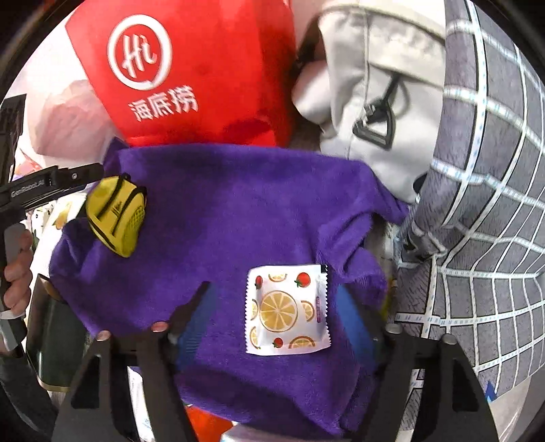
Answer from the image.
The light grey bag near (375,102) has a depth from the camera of 4.9 inches.
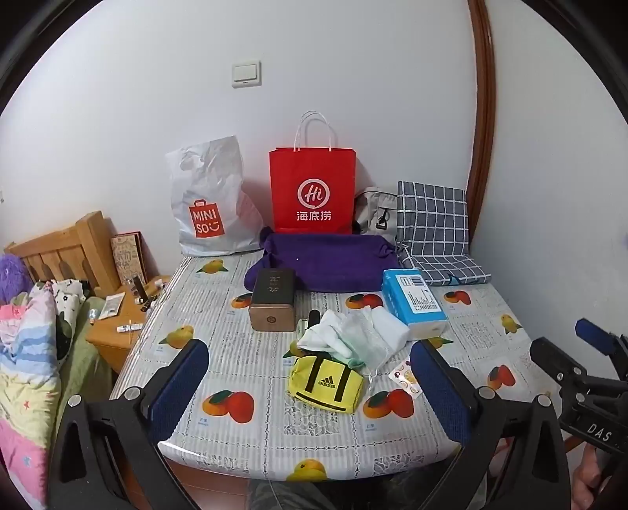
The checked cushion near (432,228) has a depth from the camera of 24.9 inches.
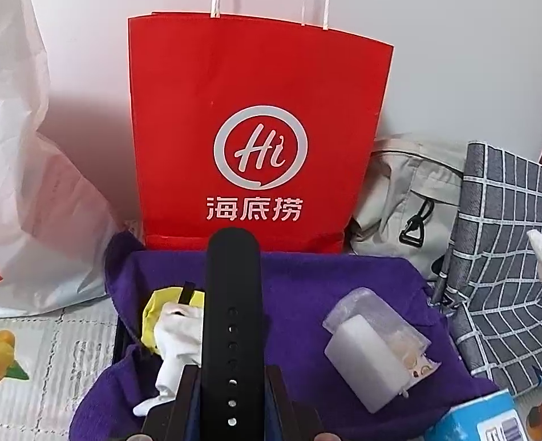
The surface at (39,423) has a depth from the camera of 8.4 inches.
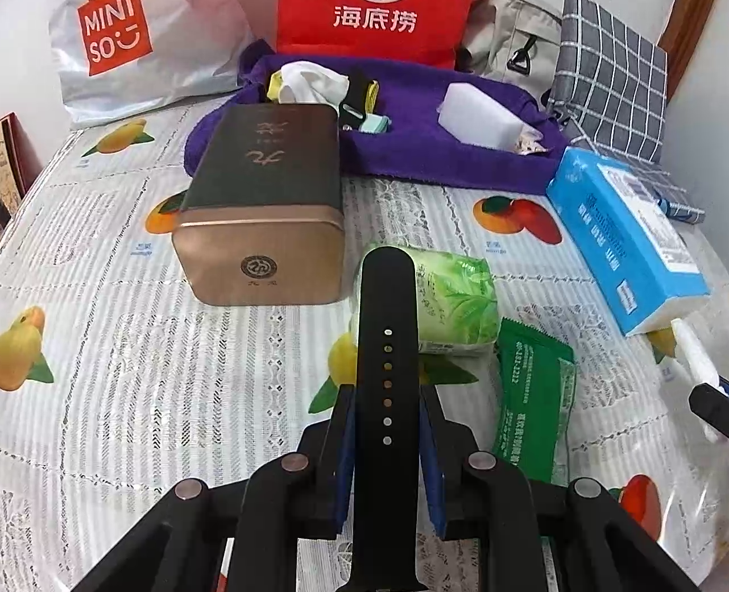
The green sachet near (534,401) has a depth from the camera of 6.4 inches.
